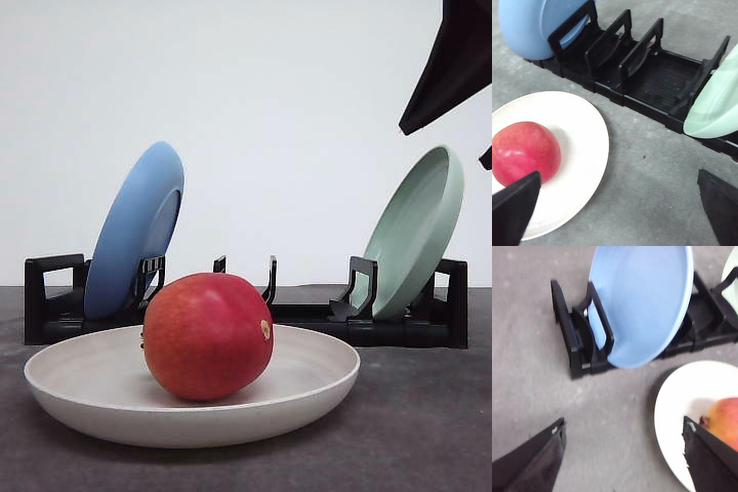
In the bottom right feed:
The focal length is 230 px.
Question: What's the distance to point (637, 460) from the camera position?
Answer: 30.4 cm

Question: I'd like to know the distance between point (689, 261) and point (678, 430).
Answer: 21.7 cm

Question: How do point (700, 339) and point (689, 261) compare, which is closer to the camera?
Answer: point (689, 261)

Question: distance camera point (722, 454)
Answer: 8.7 cm

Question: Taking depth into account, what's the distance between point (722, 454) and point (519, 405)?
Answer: 28.4 cm

